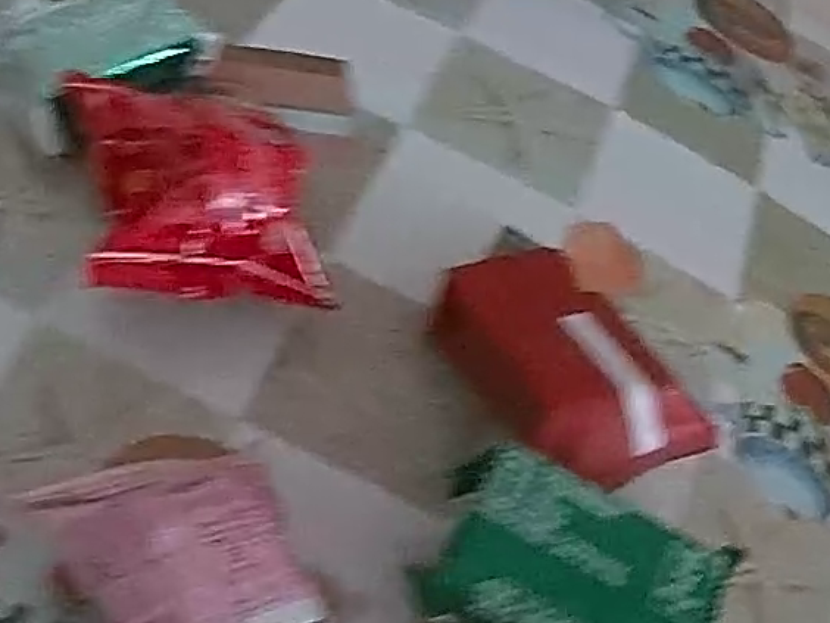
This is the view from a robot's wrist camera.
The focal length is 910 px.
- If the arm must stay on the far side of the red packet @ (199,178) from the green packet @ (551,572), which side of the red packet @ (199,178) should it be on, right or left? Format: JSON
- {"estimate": "left"}
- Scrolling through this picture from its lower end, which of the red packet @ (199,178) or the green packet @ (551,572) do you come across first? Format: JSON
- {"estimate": "the green packet"}
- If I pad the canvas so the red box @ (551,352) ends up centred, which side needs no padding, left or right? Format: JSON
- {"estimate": "left"}
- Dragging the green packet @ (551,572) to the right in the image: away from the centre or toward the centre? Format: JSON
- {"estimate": "away from the centre"}
